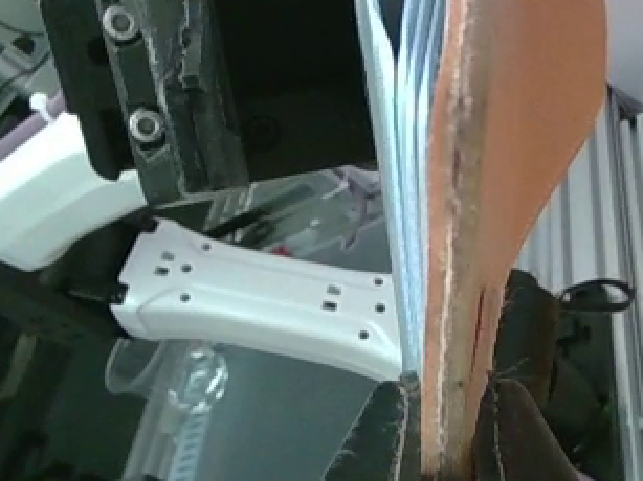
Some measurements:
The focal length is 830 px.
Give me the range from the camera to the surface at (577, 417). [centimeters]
About 52.9 centimeters.
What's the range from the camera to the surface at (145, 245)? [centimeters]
About 51.4 centimeters.
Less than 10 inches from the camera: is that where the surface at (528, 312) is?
No.
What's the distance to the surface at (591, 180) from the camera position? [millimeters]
About 664 millimeters.
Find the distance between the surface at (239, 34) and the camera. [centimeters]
About 17.7 centimeters.
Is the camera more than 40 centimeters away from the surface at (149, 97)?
No.
